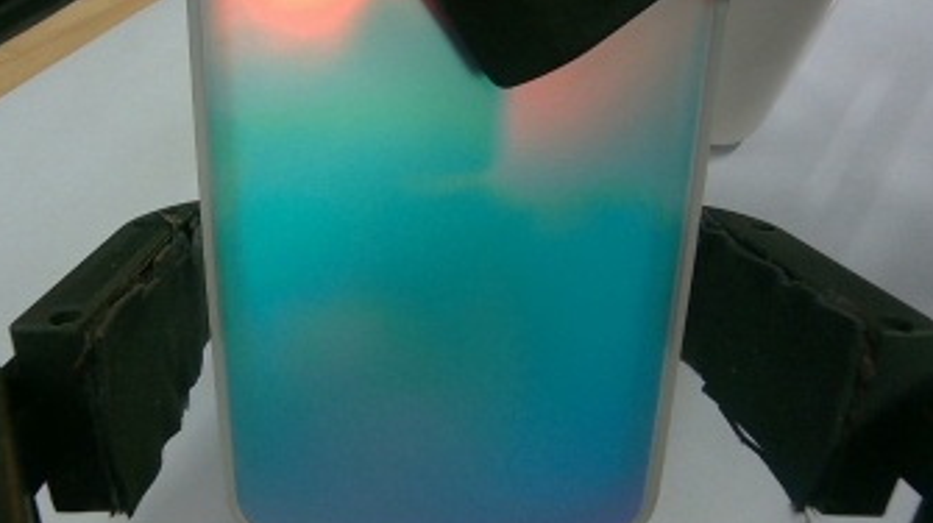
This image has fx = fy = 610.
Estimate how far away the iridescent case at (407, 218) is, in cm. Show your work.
Physical size: about 6.2 cm
Edge pixels: (204, 218), (694, 218)
Size in the image = 694 - 204 = 490 px
Distance from the camera = focal length * physical size / size in the image = 610 * 6.2 / 490 = 7.7 cm
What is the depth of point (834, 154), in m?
0.26
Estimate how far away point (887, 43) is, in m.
0.30
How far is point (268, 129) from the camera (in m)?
0.07
